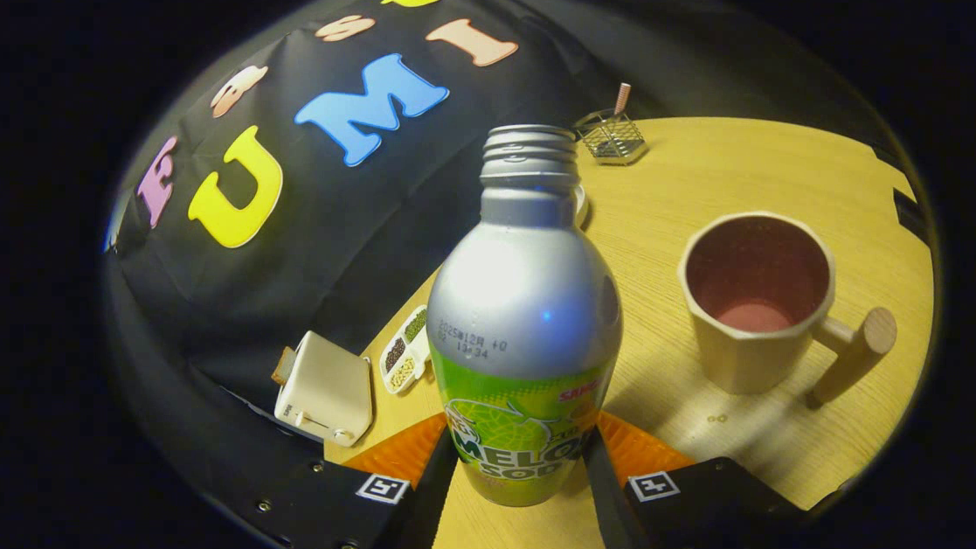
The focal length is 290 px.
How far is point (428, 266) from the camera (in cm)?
67.2
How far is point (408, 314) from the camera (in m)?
0.557
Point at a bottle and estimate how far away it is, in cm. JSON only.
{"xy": [522, 303], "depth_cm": 7.2}
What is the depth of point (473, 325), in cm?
7.4
